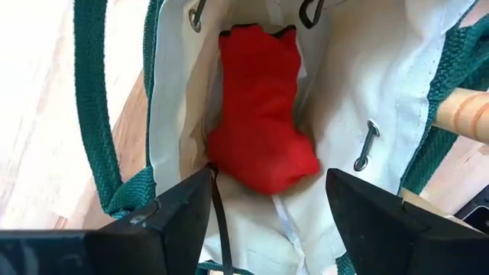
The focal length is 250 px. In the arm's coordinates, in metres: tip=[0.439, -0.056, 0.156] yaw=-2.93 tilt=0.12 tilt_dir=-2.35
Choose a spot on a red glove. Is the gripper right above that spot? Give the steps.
Red glove: pixel (260, 151)
Going straight down, the gripper lands at: (248, 134)
Gap right in the image ≈ 0.008 m
Gap up in the image ≈ -0.013 m
Image right, in the arm's axes = (cos(yaw), sin(yaw)) = (cos(-2.93), sin(-2.93)) = (-0.978, -0.210)
Image up, in the arm's axes = (-sin(yaw), cos(yaw)) = (0.210, -0.978)
Move = gap right * image right + gap up * image up = 0.008 * (-0.978, -0.210) + (-0.013) * (0.210, -0.978) = (-0.011, 0.011) m
Goal = tip + move = (0.439, -0.056) + (-0.011, 0.011) = (0.428, -0.045) m
Distance to move = sqrt((-0.011)^2 + 0.011^2) = 0.016 m
Lined up (within 0.02 m)? 0.016 < 0.02, so yes
